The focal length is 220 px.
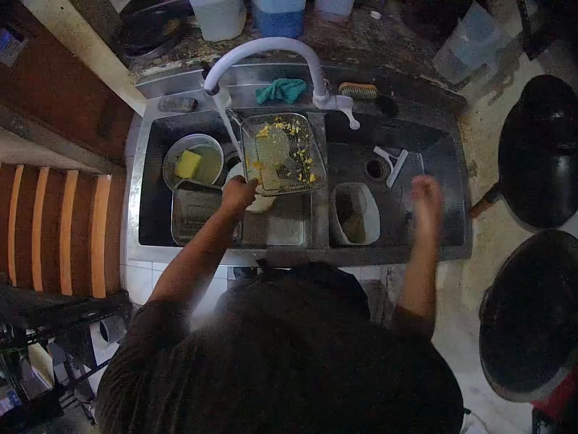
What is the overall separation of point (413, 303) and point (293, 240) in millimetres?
483

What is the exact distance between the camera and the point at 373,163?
84.7cm

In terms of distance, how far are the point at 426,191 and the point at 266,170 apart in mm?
422

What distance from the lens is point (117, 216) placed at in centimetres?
137.4

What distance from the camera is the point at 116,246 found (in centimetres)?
133.1

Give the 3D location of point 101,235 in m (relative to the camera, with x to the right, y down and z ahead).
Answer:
(-1.351, 0.122, 1.178)

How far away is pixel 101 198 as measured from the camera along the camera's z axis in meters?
1.183

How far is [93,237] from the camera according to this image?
1157 mm

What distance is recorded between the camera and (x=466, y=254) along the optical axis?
614 millimetres

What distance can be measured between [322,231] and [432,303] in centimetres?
35.3

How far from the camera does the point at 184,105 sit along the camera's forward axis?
57.6cm

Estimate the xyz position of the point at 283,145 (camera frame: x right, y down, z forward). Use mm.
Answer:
(-14, -222, 665)

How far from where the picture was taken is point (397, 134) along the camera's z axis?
751mm

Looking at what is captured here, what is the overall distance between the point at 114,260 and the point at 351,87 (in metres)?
1.840

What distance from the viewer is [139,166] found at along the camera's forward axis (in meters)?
0.576

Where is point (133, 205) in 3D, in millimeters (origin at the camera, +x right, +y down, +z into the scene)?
(-480, -40, 564)

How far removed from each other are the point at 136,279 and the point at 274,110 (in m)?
1.570
